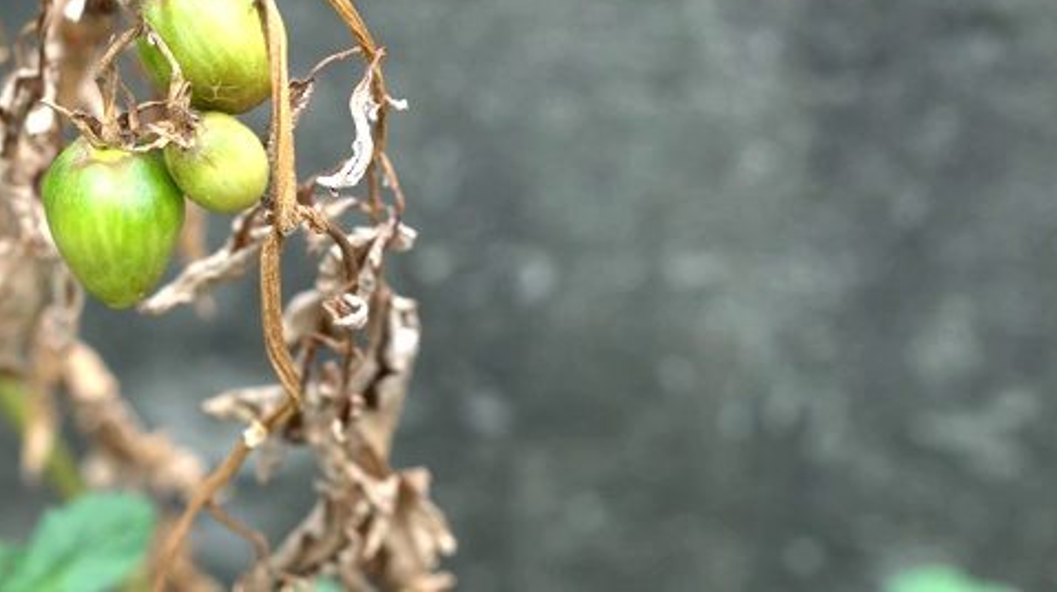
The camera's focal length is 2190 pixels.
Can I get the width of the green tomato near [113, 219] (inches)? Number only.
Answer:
1.6
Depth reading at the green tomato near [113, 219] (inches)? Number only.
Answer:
20.8
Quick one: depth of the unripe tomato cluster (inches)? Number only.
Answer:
20.9
